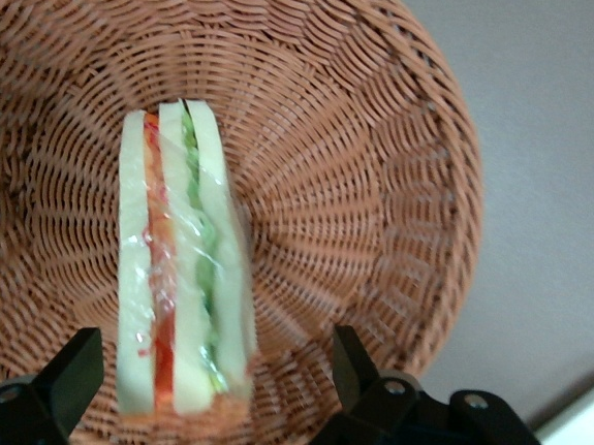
Measured across, the sandwich comes to 0.053 meters.
Between the sandwich and the basket, the one more in the foreground is the sandwich.
